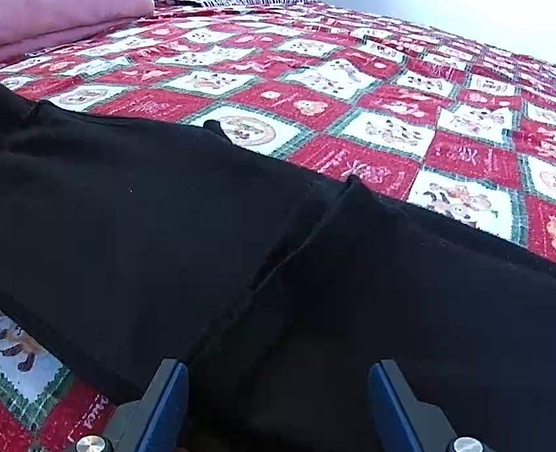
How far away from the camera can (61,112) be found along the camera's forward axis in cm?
28.6

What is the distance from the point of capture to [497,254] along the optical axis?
0.552 feet

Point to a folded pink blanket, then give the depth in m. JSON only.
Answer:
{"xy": [10, 2], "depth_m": 0.527}

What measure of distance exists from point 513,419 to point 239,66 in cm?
46.4

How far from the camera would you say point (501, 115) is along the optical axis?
1.420 feet

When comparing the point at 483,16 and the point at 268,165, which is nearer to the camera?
the point at 268,165

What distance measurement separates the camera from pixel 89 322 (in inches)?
5.99

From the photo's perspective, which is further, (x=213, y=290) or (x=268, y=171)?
(x=268, y=171)

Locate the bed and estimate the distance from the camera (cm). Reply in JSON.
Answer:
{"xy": [500, 126], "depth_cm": 40.1}

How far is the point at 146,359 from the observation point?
0.457ft

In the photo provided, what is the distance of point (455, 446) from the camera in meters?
0.07

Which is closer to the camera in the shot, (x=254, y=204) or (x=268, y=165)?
(x=254, y=204)

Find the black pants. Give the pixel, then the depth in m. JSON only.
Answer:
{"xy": [337, 309], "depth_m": 0.148}

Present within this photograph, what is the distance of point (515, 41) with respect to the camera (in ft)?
5.87

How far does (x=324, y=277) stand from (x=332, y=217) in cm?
2.7

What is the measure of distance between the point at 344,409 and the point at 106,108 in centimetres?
32.3

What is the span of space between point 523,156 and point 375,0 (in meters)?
2.19

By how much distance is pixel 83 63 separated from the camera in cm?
49.1

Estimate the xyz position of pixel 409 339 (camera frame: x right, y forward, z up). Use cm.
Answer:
(4.8, 13.7, -4.1)

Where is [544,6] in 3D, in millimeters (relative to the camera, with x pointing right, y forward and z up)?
(1439, 1593, 1237)
